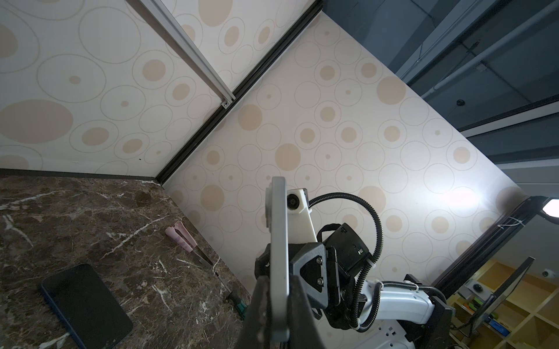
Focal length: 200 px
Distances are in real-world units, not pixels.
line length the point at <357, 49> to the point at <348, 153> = 38 cm
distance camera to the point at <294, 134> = 77 cm
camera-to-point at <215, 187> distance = 81 cm
